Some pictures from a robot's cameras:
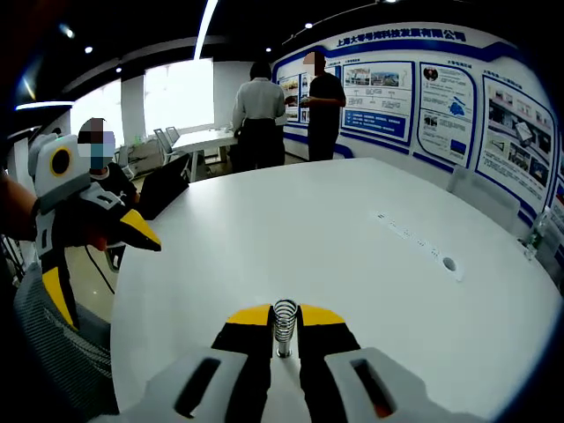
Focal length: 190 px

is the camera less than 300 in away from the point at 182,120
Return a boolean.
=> True
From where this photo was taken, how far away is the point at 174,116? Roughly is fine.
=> Roughly 128 in
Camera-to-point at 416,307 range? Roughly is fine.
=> Roughly 8 in
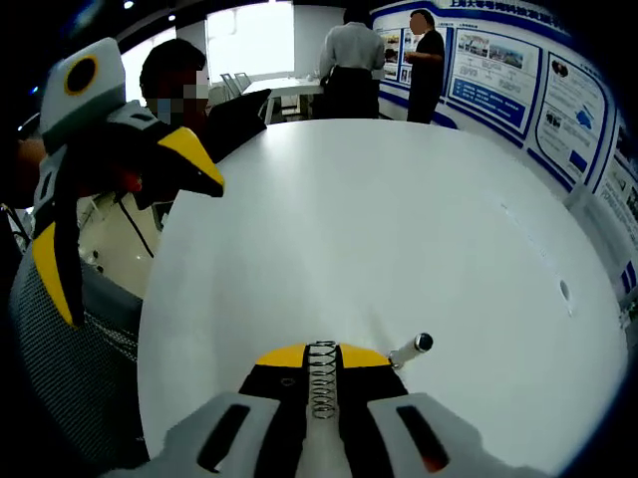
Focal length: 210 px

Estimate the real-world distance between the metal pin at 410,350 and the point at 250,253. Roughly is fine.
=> Roughly 7 in
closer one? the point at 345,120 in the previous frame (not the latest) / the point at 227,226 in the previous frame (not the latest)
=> The point at 227,226 in the previous frame (not the latest)
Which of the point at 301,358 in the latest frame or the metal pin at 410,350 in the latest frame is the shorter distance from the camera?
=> The point at 301,358 in the latest frame
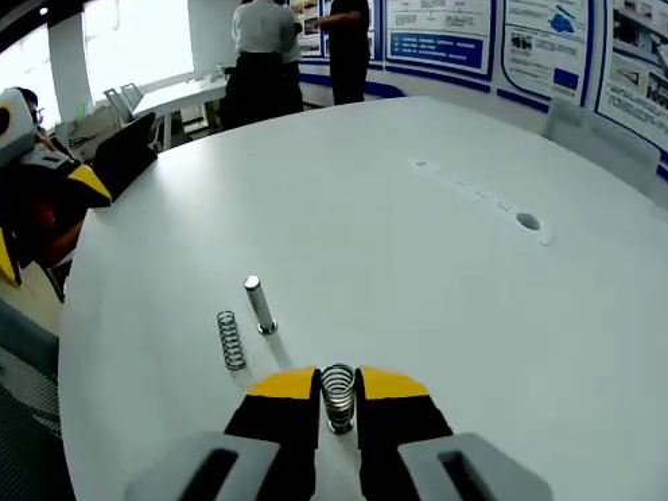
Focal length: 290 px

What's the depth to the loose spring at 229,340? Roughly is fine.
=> Roughly 9 in
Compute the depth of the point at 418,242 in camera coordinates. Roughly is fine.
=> Roughly 12 in
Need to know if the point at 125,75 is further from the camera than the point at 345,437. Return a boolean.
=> True
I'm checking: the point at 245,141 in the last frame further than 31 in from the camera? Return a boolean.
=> False
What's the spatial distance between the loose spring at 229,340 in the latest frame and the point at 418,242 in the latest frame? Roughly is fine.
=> Roughly 9 in
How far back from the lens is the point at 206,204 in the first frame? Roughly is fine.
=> Roughly 19 in
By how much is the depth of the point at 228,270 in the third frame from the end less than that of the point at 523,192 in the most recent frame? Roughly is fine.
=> 5 in
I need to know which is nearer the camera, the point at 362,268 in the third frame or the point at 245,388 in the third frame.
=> The point at 245,388 in the third frame
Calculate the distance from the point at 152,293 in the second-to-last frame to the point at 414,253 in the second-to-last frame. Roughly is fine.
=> Roughly 12 in
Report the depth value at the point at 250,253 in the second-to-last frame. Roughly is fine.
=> Roughly 8 in
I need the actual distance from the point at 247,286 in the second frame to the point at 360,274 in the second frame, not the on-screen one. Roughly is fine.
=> Roughly 4 in
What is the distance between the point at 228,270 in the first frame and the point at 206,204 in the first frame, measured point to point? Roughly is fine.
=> Roughly 10 in
